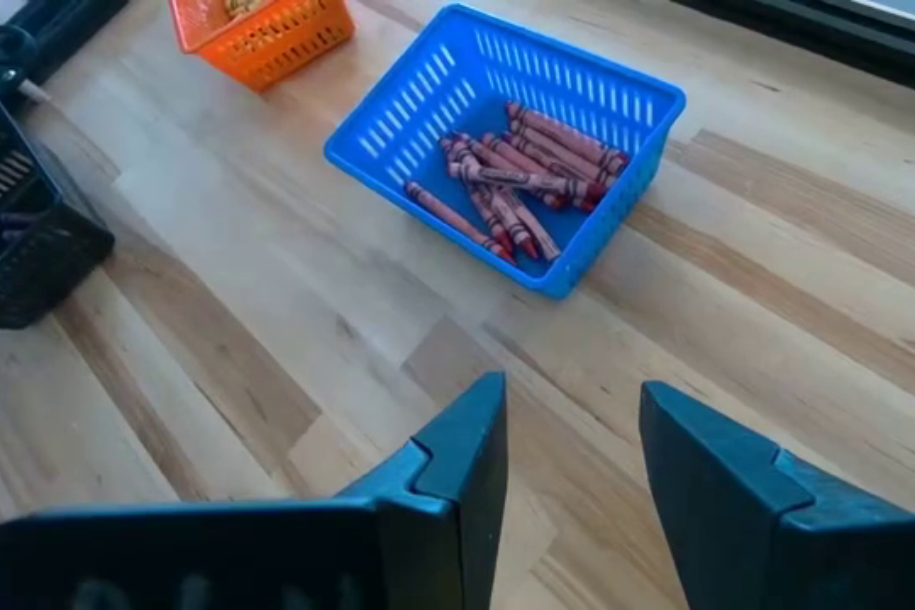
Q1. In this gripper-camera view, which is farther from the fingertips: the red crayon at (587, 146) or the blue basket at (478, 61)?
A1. The blue basket.

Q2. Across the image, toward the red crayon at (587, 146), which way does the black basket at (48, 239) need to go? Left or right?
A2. Right.

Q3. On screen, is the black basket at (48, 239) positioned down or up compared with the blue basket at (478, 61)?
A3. Down.

